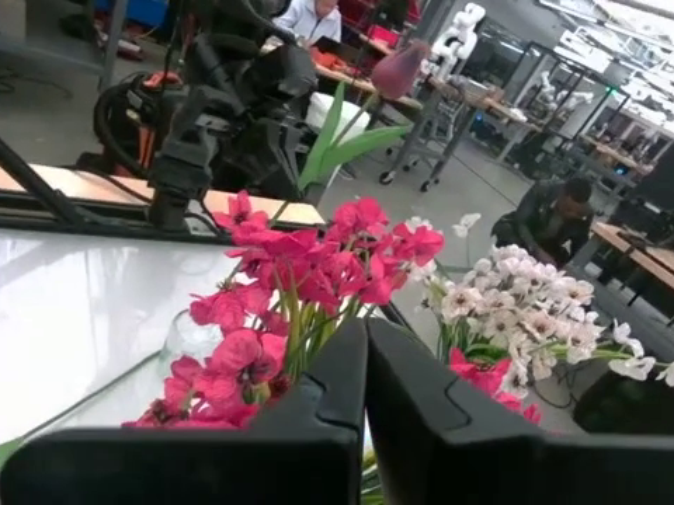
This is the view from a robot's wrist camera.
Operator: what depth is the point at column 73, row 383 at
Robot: around 0.46 meters
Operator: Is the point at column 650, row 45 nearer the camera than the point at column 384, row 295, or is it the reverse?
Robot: the point at column 384, row 295
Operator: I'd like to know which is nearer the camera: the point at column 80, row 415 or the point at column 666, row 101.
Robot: the point at column 80, row 415
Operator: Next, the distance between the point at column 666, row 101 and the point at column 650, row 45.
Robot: around 0.56 meters
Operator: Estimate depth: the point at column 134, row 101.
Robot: around 2.02 meters
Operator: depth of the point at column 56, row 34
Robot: around 2.49 meters
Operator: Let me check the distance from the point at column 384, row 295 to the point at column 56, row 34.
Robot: around 3.04 meters
